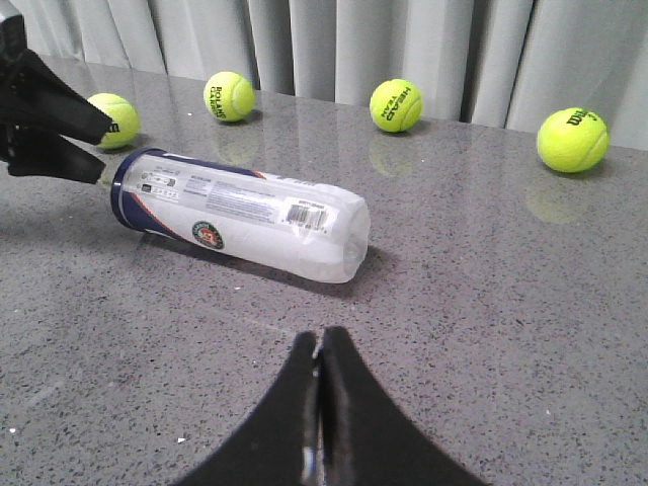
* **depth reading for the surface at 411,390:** 30.7 cm
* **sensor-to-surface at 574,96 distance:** 60.6 cm
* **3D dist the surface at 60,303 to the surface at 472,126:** 52.1 cm
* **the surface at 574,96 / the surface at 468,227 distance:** 27.6 cm
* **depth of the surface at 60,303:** 39.1 cm
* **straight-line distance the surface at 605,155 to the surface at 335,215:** 38.7 cm
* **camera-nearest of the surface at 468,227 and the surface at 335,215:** The surface at 335,215
